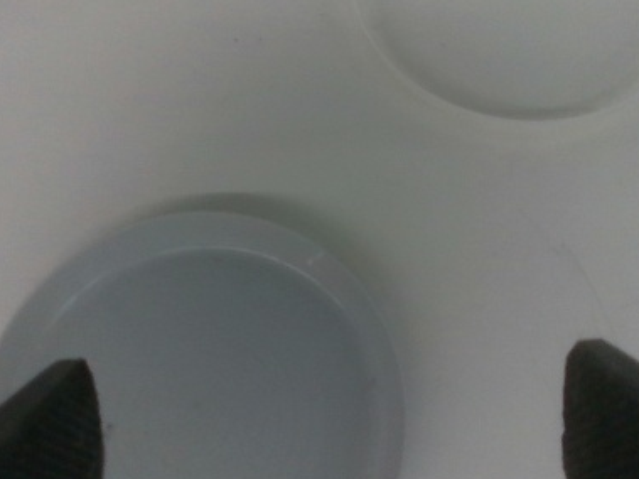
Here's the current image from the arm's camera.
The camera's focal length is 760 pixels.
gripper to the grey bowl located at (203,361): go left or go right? left
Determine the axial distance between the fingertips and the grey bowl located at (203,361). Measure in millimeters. 204
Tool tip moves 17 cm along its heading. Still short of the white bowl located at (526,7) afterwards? yes
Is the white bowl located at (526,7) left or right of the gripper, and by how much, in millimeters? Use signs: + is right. 121
